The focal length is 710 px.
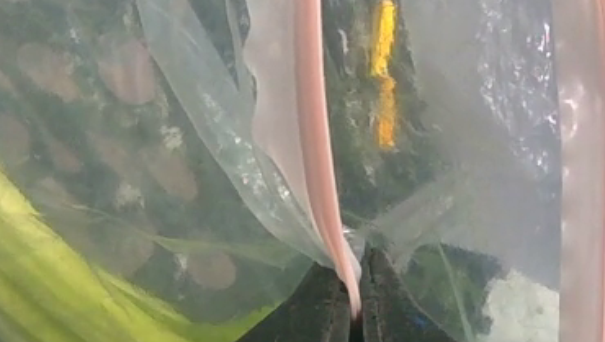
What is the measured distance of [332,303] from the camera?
0.353 feet

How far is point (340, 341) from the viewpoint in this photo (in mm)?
96

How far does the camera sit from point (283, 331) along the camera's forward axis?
9.6 cm

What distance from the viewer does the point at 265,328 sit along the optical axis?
0.320 ft

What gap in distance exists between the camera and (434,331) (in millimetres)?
95
